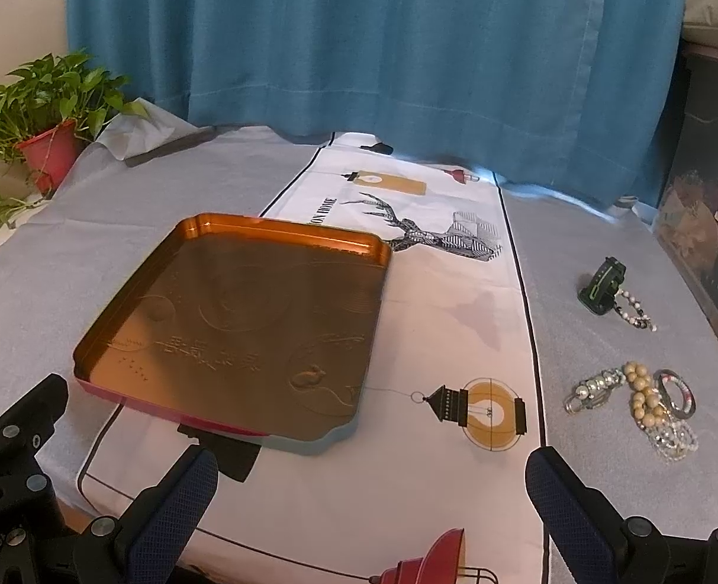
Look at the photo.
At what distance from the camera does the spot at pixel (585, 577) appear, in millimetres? ~52 millimetres
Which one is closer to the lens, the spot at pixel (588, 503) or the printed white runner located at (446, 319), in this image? the spot at pixel (588, 503)
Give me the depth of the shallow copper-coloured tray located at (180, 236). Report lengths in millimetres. ~399 millimetres
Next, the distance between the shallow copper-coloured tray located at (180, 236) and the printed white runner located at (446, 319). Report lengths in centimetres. ~31.8 centimetres
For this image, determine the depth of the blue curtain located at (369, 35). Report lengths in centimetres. ~54.8 centimetres
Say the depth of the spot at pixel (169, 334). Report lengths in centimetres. ~28.9 centimetres
